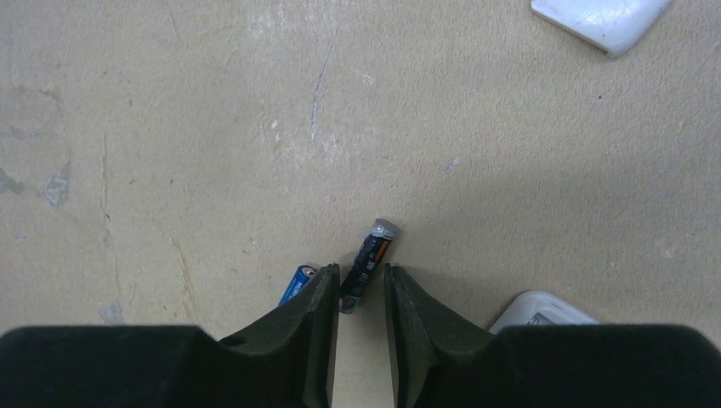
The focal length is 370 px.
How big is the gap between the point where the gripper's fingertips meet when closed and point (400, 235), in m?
0.02

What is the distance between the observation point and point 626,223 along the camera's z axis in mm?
131

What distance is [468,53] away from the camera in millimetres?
130

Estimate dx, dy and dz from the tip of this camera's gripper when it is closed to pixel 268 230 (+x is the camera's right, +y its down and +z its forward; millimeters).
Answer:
(-41, -17, 13)

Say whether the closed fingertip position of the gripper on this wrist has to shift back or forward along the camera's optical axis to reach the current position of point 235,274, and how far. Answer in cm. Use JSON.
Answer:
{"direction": "forward", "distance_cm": 2.2}

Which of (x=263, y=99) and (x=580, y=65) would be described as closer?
(x=580, y=65)

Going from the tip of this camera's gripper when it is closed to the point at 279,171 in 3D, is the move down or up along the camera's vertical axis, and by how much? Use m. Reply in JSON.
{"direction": "up", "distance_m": 0.042}

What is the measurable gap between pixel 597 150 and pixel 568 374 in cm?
12.0

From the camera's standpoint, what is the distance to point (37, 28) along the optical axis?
0.538 ft

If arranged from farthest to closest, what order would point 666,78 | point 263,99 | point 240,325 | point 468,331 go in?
point 240,325
point 263,99
point 666,78
point 468,331

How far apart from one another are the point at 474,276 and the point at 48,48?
0.21 m

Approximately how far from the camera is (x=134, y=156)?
0.17 meters

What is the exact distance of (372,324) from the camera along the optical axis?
0.16 m

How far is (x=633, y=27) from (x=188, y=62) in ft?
0.53

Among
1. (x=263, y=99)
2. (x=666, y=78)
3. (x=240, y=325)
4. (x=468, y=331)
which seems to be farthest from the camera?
(x=240, y=325)

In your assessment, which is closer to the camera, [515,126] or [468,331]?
[468,331]

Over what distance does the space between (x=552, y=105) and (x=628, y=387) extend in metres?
0.12

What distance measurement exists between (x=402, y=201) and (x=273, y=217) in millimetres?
56

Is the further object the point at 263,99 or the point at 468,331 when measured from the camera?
the point at 263,99

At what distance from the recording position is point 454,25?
5.08 inches

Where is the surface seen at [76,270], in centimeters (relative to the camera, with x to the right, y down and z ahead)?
(-15.1, 3.2, 19.0)

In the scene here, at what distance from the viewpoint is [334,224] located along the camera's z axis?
0.15m

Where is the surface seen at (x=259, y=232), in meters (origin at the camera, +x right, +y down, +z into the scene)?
(-0.047, 0.010, 0.162)

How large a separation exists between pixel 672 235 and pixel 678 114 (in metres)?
0.04

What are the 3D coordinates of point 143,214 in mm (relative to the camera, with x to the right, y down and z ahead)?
(-106, 3, 173)

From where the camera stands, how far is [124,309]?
0.19m

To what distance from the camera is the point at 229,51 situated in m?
0.15
